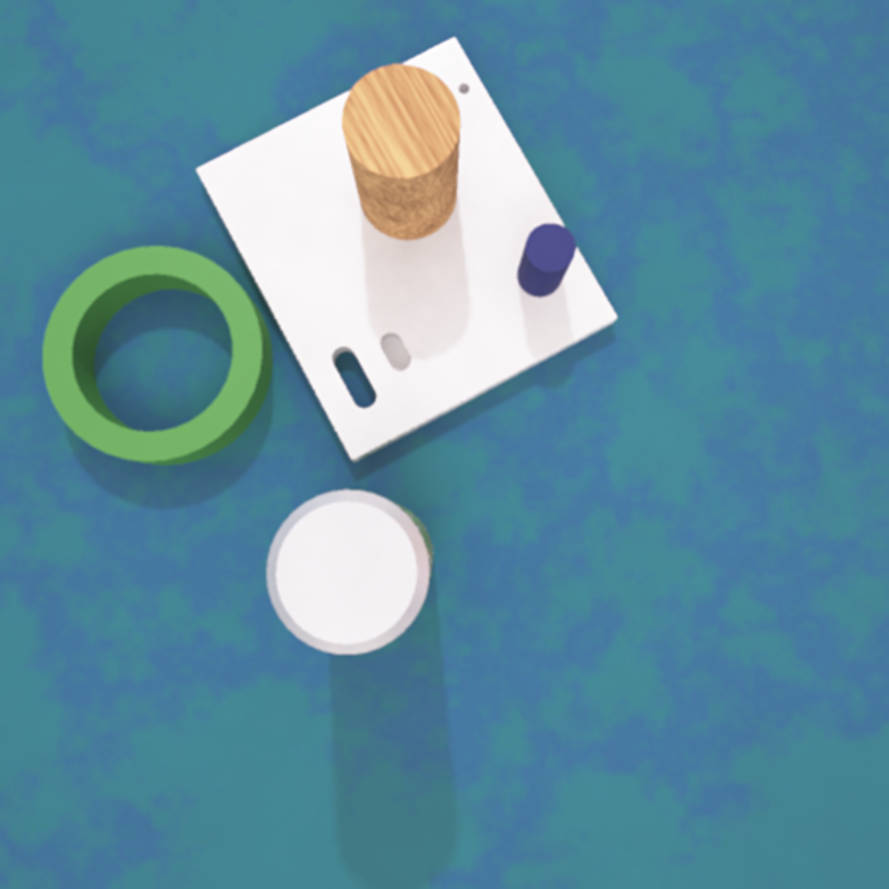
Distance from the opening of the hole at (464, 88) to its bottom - 0.5 cm
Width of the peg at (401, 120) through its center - 4.9 cm
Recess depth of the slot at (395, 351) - 0.8 cm
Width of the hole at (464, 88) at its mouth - 0.6 cm
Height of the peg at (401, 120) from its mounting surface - 7.0 cm
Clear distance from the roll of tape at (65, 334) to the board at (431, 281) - 0.6 cm
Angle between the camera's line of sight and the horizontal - 84 deg
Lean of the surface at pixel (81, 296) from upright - 90 deg
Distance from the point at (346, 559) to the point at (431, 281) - 18.1 cm
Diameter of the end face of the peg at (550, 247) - 2.3 cm
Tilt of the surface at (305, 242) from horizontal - 0 deg
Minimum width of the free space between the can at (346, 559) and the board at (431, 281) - 2.1 cm
